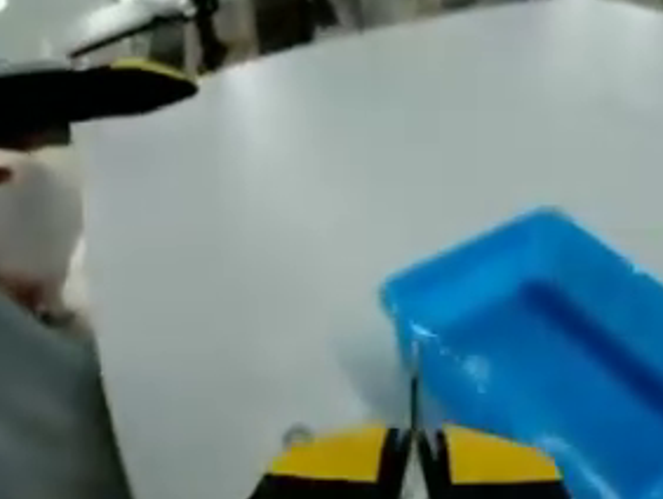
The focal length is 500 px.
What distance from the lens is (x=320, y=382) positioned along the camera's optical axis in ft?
0.92

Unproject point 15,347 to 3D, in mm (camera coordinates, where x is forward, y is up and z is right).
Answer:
(258, -65, -196)

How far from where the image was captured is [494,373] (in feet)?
0.85

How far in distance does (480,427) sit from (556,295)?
11.6 centimetres

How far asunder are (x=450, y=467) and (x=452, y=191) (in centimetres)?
34.1

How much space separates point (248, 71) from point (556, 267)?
2.023 ft

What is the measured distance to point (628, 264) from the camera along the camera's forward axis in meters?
0.23

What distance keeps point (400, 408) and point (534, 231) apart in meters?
0.13

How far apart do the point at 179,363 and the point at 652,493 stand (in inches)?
10.51

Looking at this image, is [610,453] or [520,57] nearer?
[610,453]

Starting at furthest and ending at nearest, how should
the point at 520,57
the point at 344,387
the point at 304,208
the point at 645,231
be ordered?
the point at 520,57 → the point at 304,208 → the point at 645,231 → the point at 344,387

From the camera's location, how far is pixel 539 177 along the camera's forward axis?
1.326 ft

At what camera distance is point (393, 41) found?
781mm

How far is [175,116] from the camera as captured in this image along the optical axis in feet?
2.09

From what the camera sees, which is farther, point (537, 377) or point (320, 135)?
point (320, 135)

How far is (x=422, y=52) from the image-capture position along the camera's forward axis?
71.2 cm

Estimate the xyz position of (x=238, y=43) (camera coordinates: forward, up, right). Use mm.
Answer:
(2701, 1177, -575)

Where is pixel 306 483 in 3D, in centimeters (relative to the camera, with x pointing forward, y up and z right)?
(8.3, -4.2, -0.6)

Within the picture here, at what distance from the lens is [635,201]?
355 millimetres

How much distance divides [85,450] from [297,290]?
18.0 cm

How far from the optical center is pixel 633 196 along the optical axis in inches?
14.15

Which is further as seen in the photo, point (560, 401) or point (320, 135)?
point (320, 135)

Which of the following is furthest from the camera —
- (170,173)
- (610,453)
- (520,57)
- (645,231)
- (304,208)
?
(520,57)
